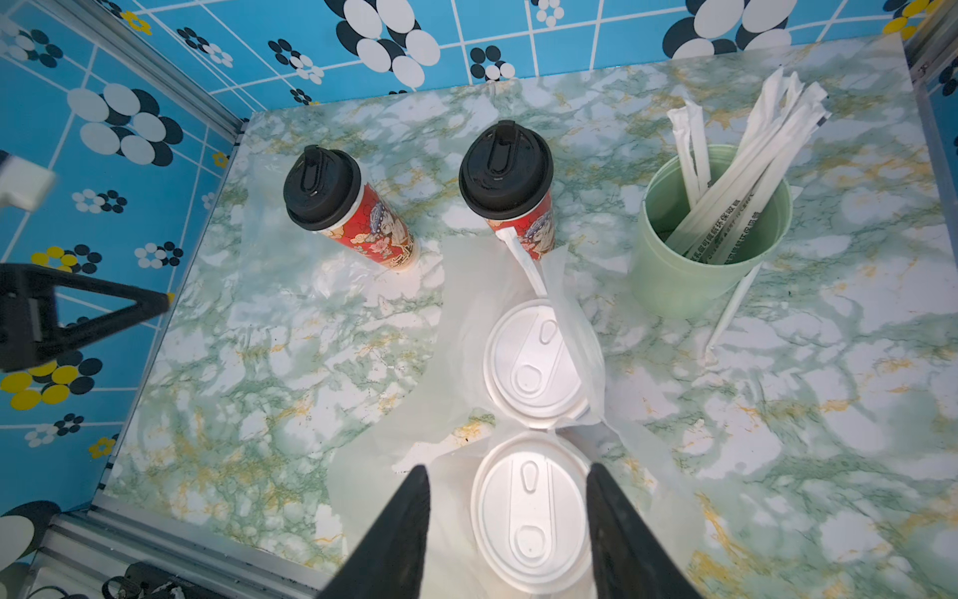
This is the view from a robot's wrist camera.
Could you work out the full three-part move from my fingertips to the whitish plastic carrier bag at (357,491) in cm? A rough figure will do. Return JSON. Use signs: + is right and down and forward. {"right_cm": -18, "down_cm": 31, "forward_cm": 21}
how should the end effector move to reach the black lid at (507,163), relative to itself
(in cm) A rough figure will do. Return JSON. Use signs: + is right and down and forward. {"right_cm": 1, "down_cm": -5, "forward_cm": 25}
